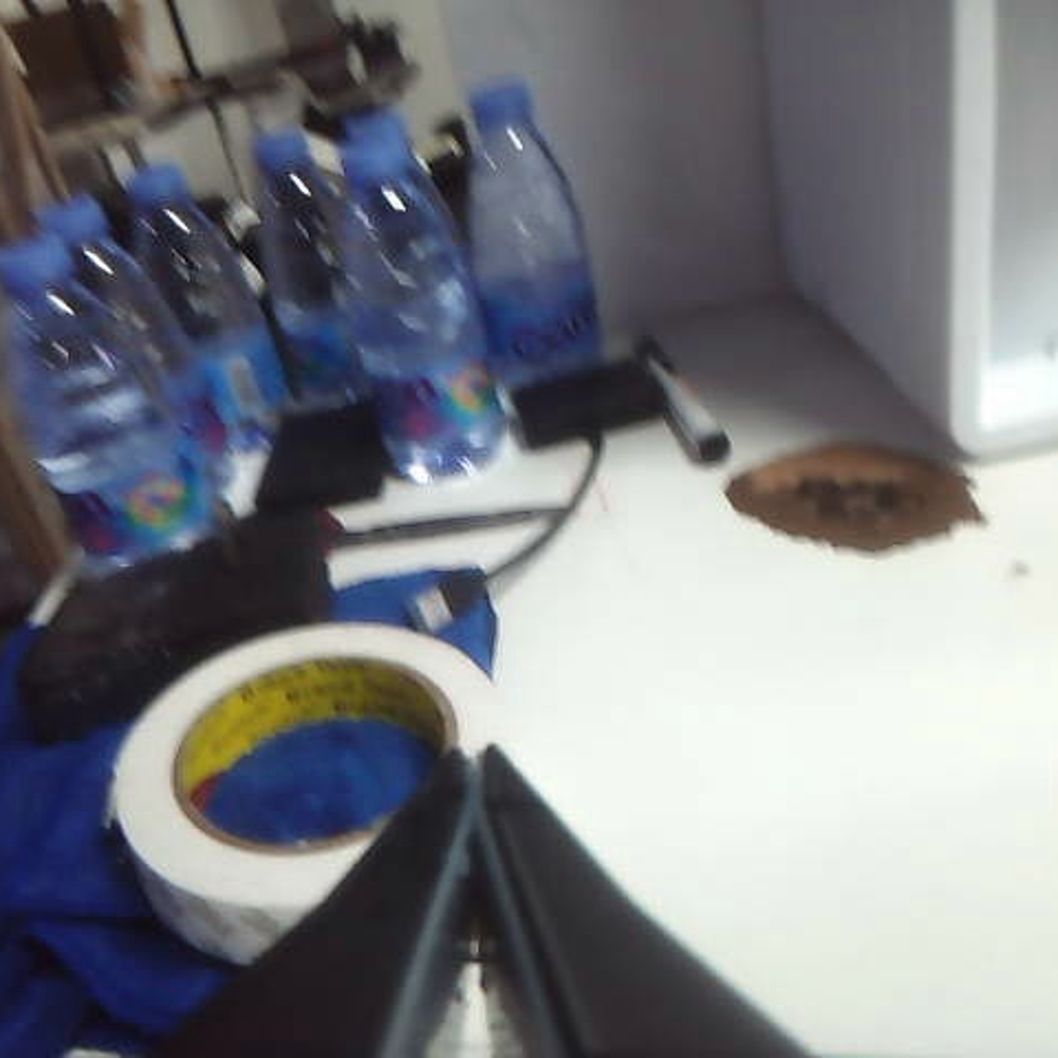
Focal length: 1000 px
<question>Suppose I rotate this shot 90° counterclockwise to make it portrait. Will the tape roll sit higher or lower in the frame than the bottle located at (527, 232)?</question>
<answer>lower</answer>
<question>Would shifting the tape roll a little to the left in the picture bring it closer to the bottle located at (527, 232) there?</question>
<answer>no</answer>
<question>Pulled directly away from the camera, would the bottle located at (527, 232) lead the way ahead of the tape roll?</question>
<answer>yes</answer>
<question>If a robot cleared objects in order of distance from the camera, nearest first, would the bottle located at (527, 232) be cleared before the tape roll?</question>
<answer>no</answer>
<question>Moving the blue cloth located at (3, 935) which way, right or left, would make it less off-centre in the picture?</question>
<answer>right</answer>
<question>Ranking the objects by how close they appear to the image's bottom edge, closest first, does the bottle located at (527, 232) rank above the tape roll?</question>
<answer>no</answer>
